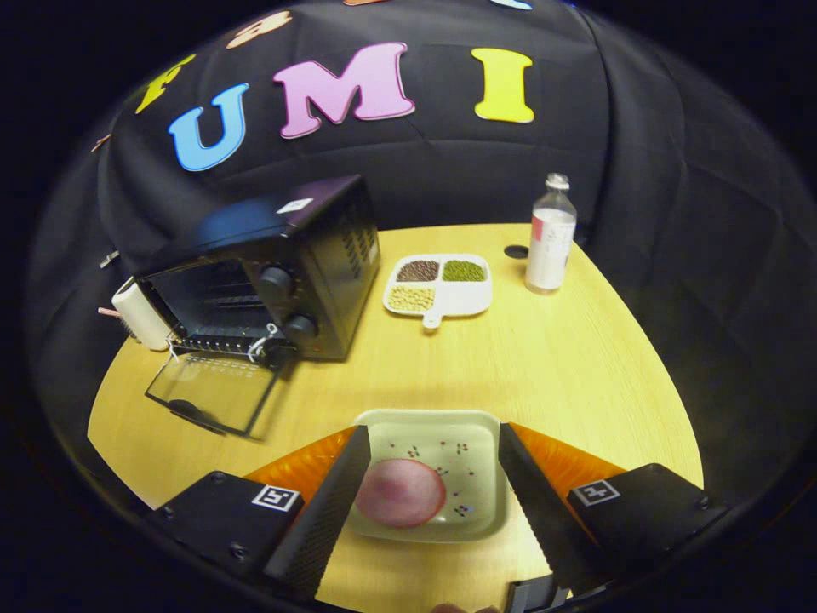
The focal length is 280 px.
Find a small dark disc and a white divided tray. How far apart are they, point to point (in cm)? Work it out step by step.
Small dark disc: pixel (516, 251), depth ≈ 47.7 cm
White divided tray: pixel (465, 295), depth ≈ 37.9 cm
Gap in the image plane ≈ 14.9 cm
Depth gap = 47.7 − 37.9 = 9.8 cm
Total distance = √(gap in the image plane² + depth gap²) = √(14.9² + 9.8²) = 17.8 cm
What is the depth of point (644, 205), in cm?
55.4
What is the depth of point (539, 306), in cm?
36.4
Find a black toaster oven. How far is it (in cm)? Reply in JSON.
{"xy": [277, 272], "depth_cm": 21.4}
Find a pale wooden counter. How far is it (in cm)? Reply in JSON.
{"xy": [558, 365], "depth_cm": 28.8}
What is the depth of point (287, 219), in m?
0.218
